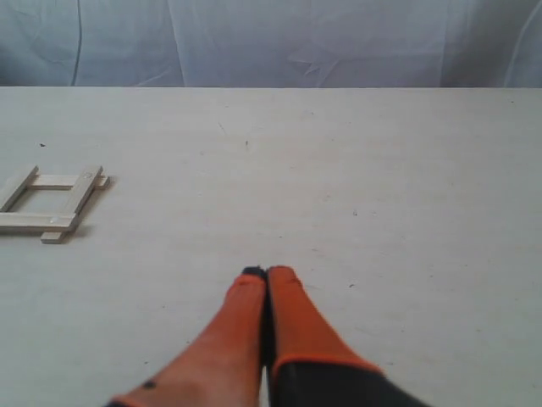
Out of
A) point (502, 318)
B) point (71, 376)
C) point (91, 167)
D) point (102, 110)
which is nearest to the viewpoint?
point (71, 376)

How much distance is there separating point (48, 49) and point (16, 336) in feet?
2.141

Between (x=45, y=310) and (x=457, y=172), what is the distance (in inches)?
16.48

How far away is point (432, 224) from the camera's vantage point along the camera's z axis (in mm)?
395

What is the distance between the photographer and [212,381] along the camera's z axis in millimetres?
64

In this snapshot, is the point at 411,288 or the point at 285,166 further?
the point at 285,166

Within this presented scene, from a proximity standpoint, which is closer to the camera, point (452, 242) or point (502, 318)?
point (502, 318)

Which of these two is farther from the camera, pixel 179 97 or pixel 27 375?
pixel 179 97

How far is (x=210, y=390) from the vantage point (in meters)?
0.062

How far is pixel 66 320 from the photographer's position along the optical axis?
318 millimetres

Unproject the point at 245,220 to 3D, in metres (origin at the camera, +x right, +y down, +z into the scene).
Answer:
(-0.024, 0.034, 0.407)

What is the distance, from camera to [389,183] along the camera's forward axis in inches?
17.68

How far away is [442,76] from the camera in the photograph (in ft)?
2.390

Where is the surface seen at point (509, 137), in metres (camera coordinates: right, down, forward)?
(0.295, -0.059, 0.519)

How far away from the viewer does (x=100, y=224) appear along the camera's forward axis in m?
0.408

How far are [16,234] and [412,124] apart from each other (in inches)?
18.66

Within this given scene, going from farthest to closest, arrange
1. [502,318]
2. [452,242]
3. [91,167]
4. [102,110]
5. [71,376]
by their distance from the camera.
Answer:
1. [102,110]
2. [91,167]
3. [452,242]
4. [502,318]
5. [71,376]

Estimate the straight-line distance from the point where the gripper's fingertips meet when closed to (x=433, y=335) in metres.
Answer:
0.226

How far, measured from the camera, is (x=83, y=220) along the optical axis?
0.414m

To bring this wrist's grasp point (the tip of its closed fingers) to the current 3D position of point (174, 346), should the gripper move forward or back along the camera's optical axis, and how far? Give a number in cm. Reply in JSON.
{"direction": "forward", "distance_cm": 17.8}

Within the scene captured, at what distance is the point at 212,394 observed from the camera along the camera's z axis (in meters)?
0.060

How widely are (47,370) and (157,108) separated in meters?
0.409

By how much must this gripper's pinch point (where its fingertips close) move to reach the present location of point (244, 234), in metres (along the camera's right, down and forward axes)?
(-0.023, 0.014, 0.270)

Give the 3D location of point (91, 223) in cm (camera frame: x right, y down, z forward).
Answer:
(-17.3, 3.7, 40.9)

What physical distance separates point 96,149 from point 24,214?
0.148 metres

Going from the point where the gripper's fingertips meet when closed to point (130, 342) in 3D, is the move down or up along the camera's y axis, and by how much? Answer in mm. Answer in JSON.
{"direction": "down", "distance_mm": 80}
